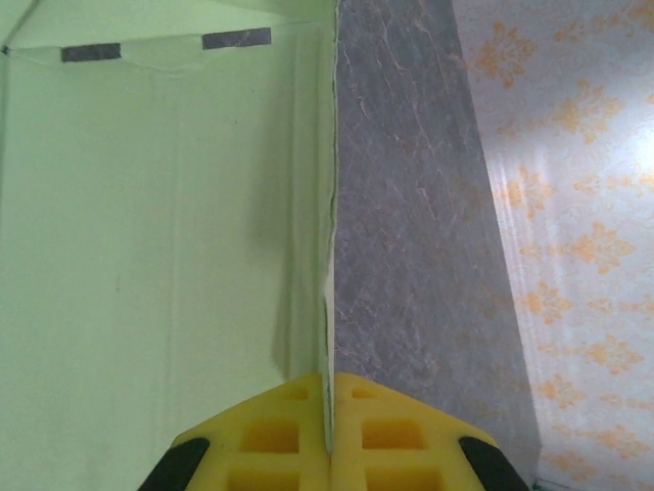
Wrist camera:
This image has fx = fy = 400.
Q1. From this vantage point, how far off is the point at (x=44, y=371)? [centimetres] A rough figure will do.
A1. Somewhere near 15 cm.

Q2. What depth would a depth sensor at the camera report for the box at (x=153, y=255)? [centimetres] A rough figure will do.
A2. Roughly 17 cm.

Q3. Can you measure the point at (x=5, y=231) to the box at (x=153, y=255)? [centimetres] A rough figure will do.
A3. The distance is about 5 cm.

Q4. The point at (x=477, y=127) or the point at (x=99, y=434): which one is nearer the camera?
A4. The point at (x=99, y=434) is in front.

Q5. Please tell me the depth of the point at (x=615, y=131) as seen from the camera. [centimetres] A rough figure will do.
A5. It's about 36 cm away.

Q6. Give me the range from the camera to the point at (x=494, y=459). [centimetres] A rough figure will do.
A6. It's roughly 6 cm from the lens.

